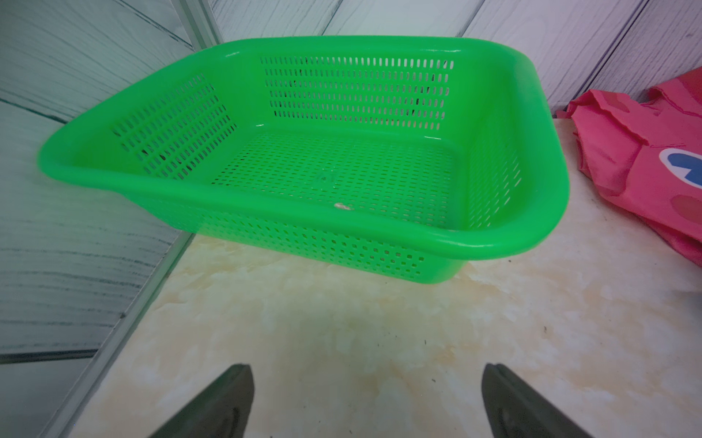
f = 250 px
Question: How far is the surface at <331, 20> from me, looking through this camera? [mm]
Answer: roughly 301 millimetres

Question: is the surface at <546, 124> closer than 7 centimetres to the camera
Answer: no

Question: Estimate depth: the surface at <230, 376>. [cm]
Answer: roughly 8.2 centimetres

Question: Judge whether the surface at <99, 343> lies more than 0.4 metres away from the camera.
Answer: no

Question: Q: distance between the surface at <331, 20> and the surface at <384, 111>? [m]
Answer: roughly 0.124 metres

